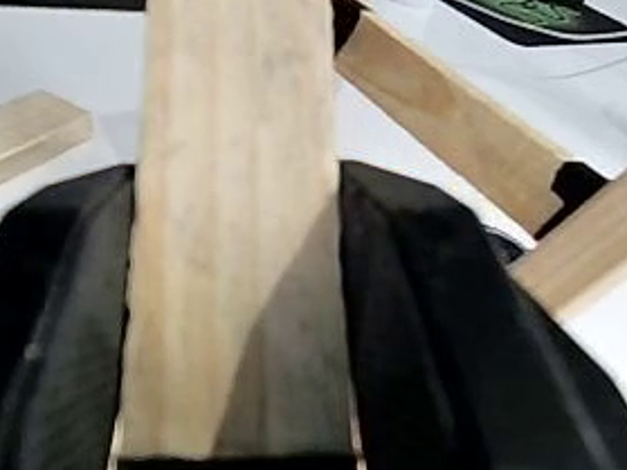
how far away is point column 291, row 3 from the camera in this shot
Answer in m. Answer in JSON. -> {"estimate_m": 0.098}
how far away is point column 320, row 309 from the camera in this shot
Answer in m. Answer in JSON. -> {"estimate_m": 0.086}
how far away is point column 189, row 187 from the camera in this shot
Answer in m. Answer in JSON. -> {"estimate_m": 0.089}
